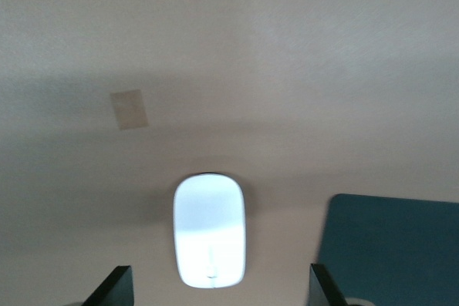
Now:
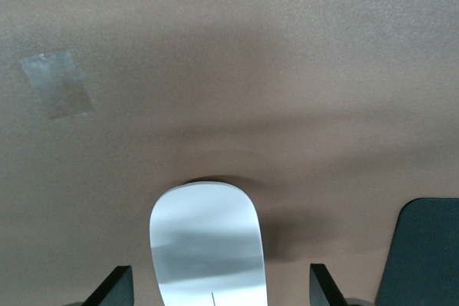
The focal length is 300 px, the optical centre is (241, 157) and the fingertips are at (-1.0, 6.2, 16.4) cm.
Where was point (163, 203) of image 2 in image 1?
[184, 185]
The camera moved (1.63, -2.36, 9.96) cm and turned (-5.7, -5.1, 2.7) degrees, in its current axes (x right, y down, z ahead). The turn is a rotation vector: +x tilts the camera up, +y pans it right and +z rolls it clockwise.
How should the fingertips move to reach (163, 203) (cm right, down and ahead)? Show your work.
In image 1: (184, 185)
Lens distortion: small
Corrected for the turn = (184, 185) rotated by (5.7, 5.1, -2.7) degrees = (212, 157)
Shift in x = 212 - 163 = 49 px
Pixels from centre = 212 - 241 = -29 px
Depth = (focal length * move right - pixels from centre * move ahead) / shift = (300 * 1.63 - (-29) * 9.96) / 49 = (489 - (-288.84)) / 49 = 777.84 / 49 = 15.9 cm
Right of the camera = (x - centre x) * depth / focal length = (163 - 241) * 15.9 / 300 = -4.1 cm
Down from the camera = (y - centre y) * depth / focal length = (203 - 157) * 15.9 / 300 = 2.4 cm
Offset = (right, down, depth) - fingertips = (-4.1, 2.4, 15.9) - (-1.0, 6.2, 16.4) = (-3.1, -3.8, -0.5) cm
Between the fingers? no
